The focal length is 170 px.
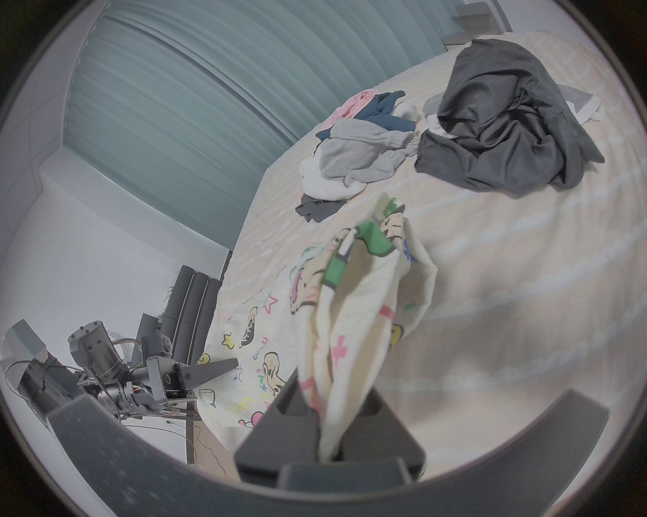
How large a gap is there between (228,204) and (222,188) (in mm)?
200

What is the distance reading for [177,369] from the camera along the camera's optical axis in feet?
0.480

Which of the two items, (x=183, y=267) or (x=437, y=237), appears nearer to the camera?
(x=437, y=237)

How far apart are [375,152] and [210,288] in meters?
2.144

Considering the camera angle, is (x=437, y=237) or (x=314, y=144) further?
(x=314, y=144)

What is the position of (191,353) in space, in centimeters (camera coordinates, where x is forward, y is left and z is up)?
(137.2, 133.5, -96.0)

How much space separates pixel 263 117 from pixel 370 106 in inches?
44.90

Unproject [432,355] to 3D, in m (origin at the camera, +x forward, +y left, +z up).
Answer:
(0.150, -0.115, -0.102)

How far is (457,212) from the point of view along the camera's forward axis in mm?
197

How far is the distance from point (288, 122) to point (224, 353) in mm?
1424

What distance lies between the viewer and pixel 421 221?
0.760ft

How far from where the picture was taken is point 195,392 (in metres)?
0.141

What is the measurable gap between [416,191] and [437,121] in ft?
0.588

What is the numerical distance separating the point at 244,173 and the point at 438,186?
1.618 metres

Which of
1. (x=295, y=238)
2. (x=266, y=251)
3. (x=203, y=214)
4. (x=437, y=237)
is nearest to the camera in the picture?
(x=437, y=237)

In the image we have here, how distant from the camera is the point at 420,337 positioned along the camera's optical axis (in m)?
0.168

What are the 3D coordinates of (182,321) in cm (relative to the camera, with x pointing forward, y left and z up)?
(143.2, 144.2, -64.8)

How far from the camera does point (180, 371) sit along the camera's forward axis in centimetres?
14.3

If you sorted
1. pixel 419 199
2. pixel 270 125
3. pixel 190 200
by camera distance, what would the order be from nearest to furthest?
pixel 419 199
pixel 270 125
pixel 190 200

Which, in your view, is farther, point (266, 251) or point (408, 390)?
point (266, 251)

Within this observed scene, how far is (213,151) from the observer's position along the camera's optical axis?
1.181 meters

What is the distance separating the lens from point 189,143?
42.08 inches

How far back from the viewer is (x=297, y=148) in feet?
3.013
